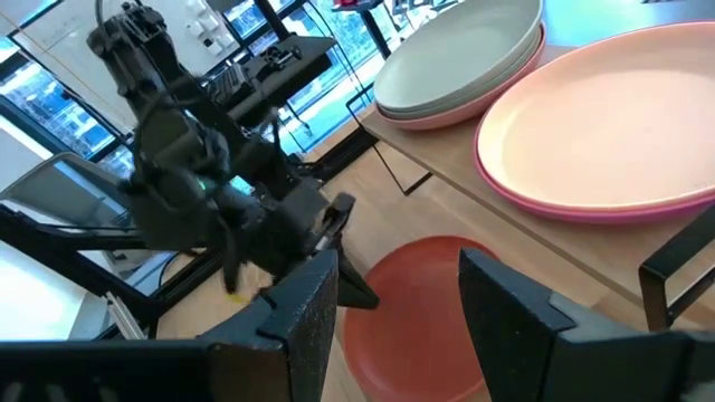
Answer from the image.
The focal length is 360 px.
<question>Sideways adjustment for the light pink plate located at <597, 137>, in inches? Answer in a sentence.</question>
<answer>The lateral move that lines the hand up with the light pink plate located at <597, 137> is 6.0 inches right.</answer>
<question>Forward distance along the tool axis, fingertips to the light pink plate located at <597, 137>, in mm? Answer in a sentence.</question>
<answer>The approach depth from the fingertips to the light pink plate located at <597, 137> is about 157 millimetres.</answer>
